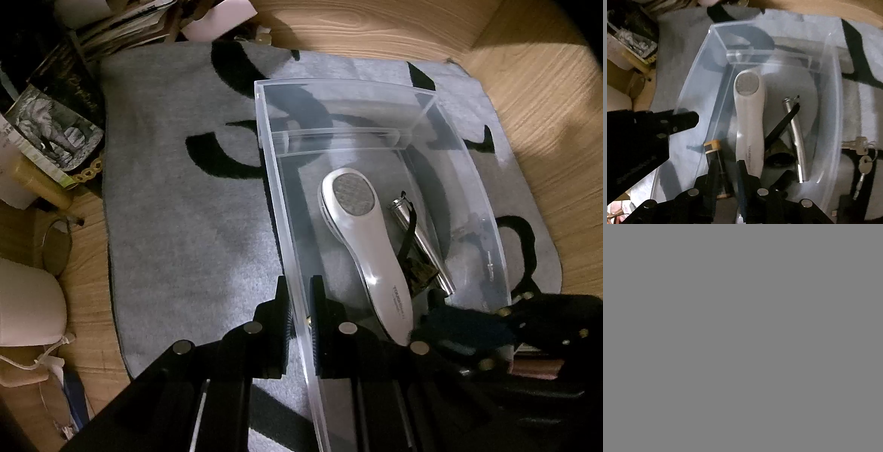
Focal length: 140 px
**Question:** The black-and-gold tube @ x=716, y=162 — depth?
(a) 4.3 in
(b) 2.1 in
**Answer:** a

**Question:** Please tell me the depth of the spot at x=742, y=148 as seen from the camera.
(a) 56.6 in
(b) 6.1 in
(c) 26.9 in
(d) 12.8 in
**Answer:** b

**Question:** Next: the spot at x=817, y=63 or the spot at x=663, y=109, which is closer to the camera?
(a) the spot at x=817, y=63
(b) the spot at x=663, y=109
**Answer:** a

**Question:** depth of the spot at x=711, y=118
(a) 3.2 in
(b) 8.2 in
(c) 5.1 in
(d) 2.0 in
**Answer:** b

**Question:** Depth of the spot at x=651, y=213 from the viewer?
(a) 1.9 in
(b) 1.2 in
(c) 0.8 in
**Answer:** a

**Question:** How far is the spot at x=758, y=14 from where the picture was taken?
(a) 4.8 in
(b) 2.4 in
(c) 1.2 in
(d) 9.6 in
**Answer:** d

**Question:** How far into the scene is the spot at x=609, y=92, counting from the camera?
(a) 8.7 in
(b) 4.5 in
**Answer:** a

**Question:** Compute the norm of the vector from the black-and-gold tube @ x=716, y=162 to the spot at x=651, y=213.
(a) 3.8 in
(b) 2.6 in
**Answer:** b

